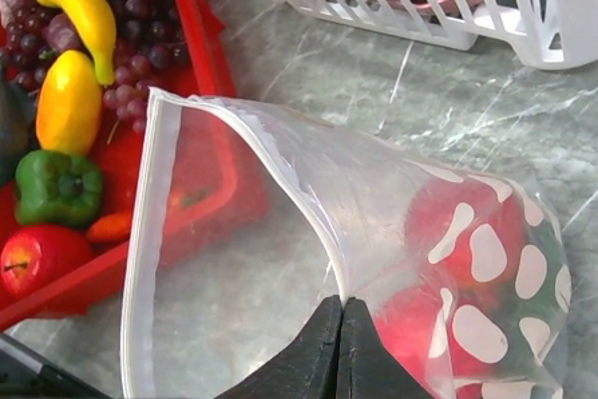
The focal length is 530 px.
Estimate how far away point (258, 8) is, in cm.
52.0
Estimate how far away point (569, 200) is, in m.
0.374
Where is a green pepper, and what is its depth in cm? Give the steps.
Location: (59, 185)
Opposite edges: (57, 222), (59, 151)
Size in pixels = sqrt((59 - 57)^2 + (222 - 151)^2) = 71 px
Actual size: about 6.8 cm
Depth = focal length * actual size / size in pixels = 530 * 6.8 / 71 = 50.8 cm
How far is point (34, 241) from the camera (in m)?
0.471
